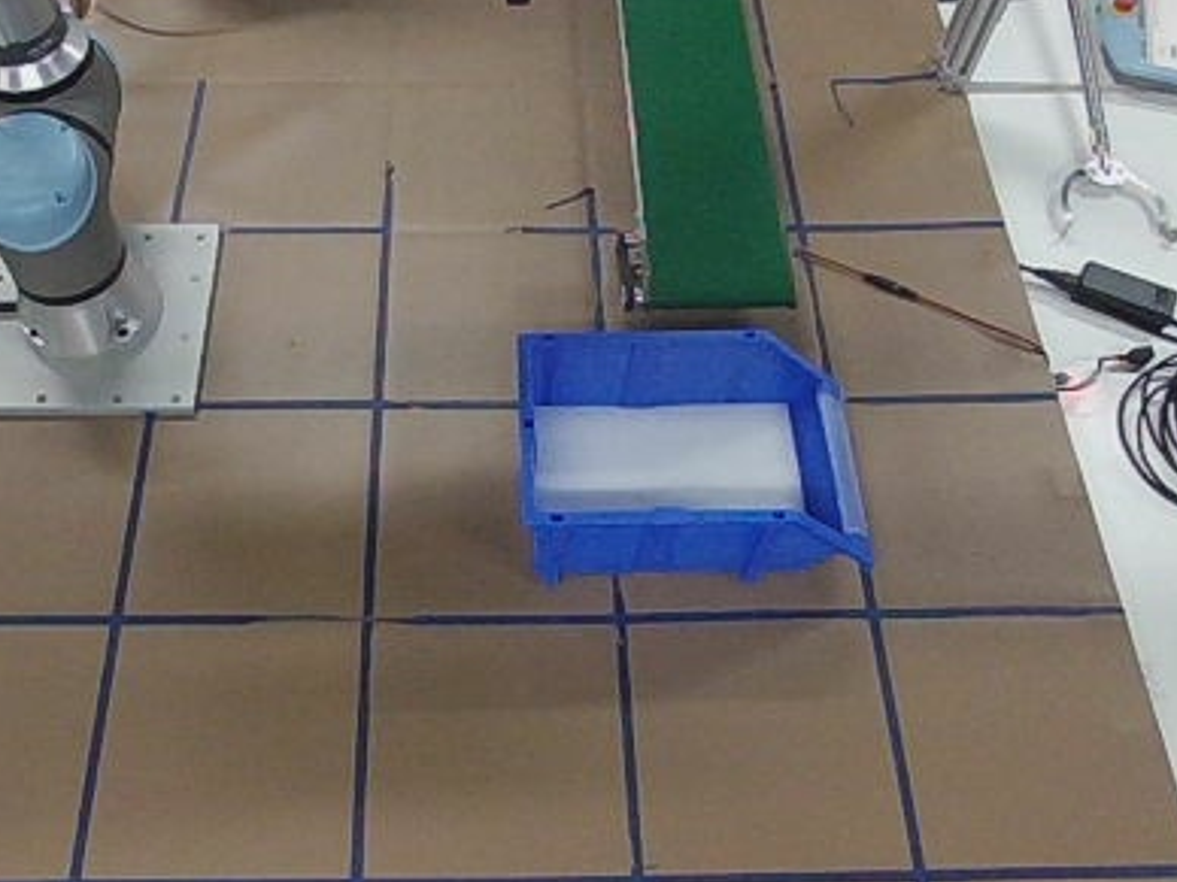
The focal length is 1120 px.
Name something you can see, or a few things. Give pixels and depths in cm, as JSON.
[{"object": "reacher grabber tool", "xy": [1102, 168], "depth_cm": 142.7}, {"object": "coiled black cable", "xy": [1157, 413], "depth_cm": 125.0}, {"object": "black power adapter", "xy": [1108, 289], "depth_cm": 132.9}, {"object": "white foam pad right bin", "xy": [583, 456], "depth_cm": 111.3}, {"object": "green conveyor belt", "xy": [711, 222], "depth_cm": 121.1}, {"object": "red black conveyor wire", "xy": [881, 283], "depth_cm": 125.6}]
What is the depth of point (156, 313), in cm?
120.8
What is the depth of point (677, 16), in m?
1.38
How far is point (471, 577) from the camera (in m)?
1.08
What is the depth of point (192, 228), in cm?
129.2
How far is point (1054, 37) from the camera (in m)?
1.55
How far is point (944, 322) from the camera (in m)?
1.22
